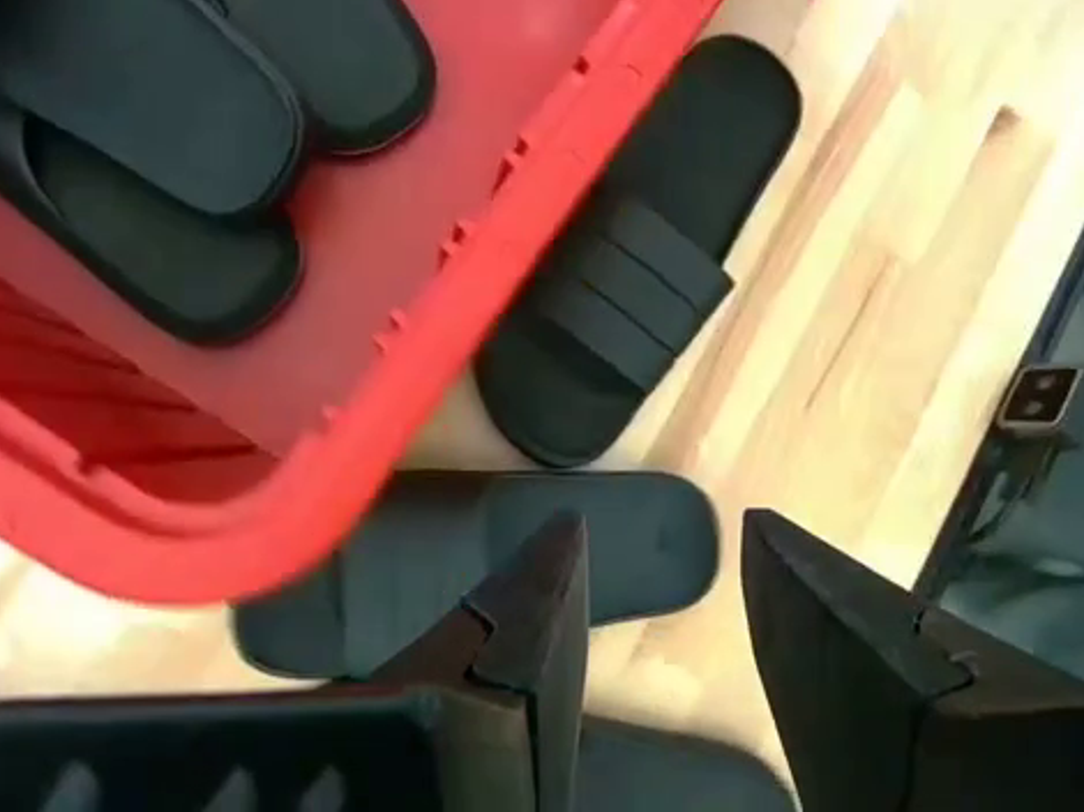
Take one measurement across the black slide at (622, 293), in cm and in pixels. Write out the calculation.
Actual size ≈ 25.6 cm
Edges: (518, 445), (780, 65)
Size in pixels = sqrt((780 - 518)^2 + (445 - 65)^2) = 462 px
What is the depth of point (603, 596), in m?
0.39
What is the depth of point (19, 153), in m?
0.33
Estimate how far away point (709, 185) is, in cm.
40.3
